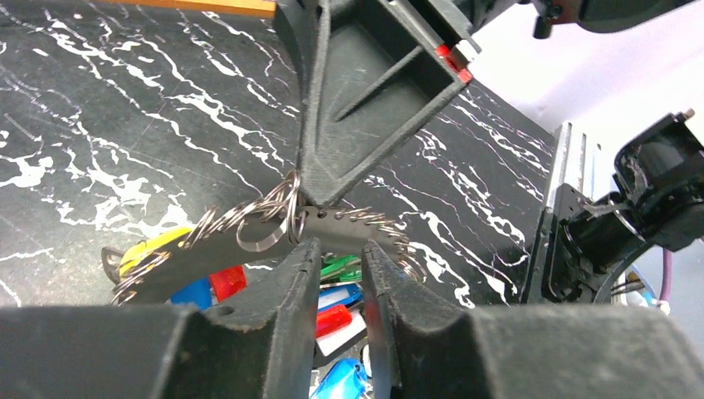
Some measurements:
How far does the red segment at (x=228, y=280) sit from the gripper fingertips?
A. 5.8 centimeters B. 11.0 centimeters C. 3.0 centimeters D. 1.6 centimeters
A. 5.8 centimeters
